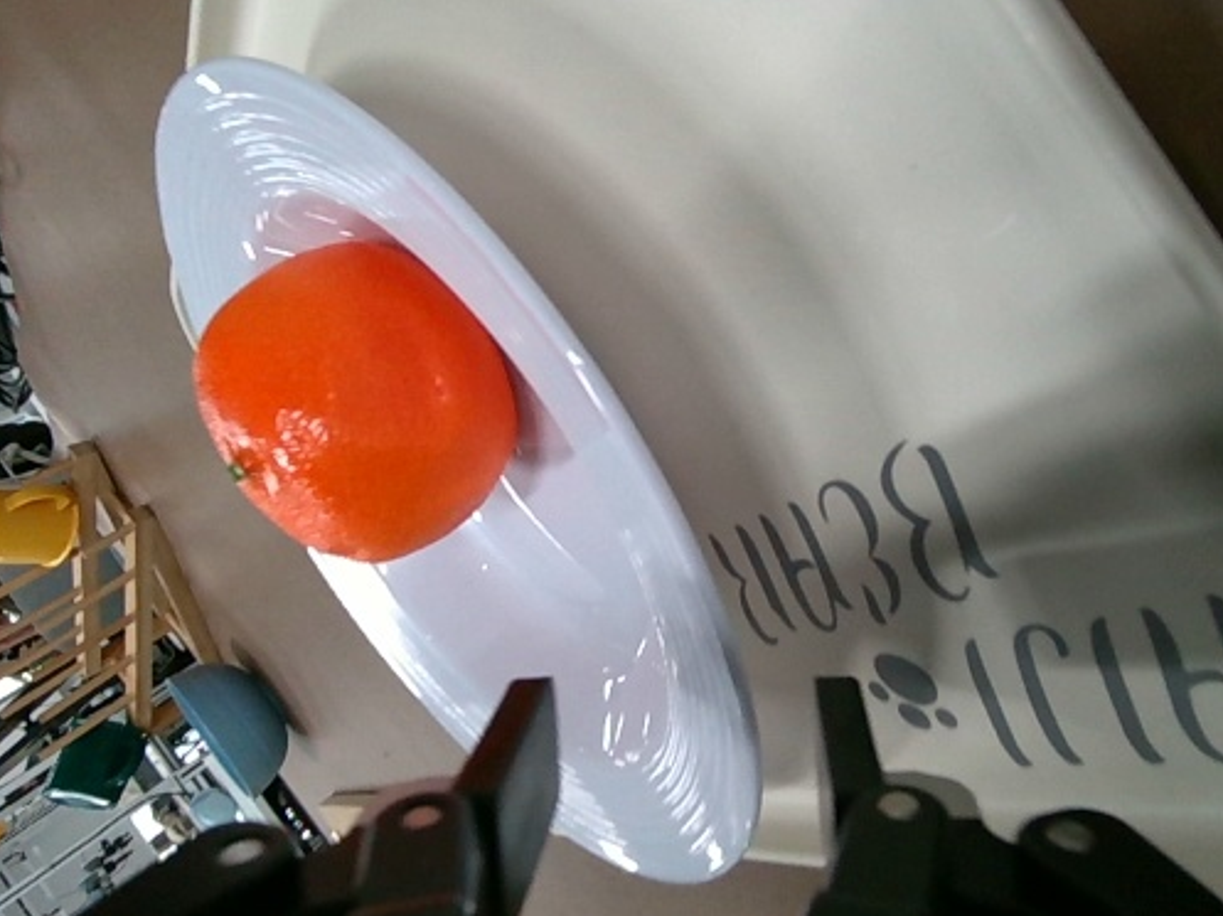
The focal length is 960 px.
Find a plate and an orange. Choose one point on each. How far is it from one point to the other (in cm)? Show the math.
Plate: at (574, 579), depth ≈ 26.9 cm
Orange: at (350, 382), depth ≈ 20.1 cm
Offset across the image ≈ 6.6 cm
Depth offset = 26.9 - 20.1 = 6.8 cm
Straight-line distance = √(offset across the image² + depth offset²) = √(6.6² + 6.8²) = 9.5 cm
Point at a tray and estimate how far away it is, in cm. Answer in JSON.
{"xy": [1005, 464], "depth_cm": 14.9}
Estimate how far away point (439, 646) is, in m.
0.310
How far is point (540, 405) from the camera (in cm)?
23.3
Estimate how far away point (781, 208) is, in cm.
15.5
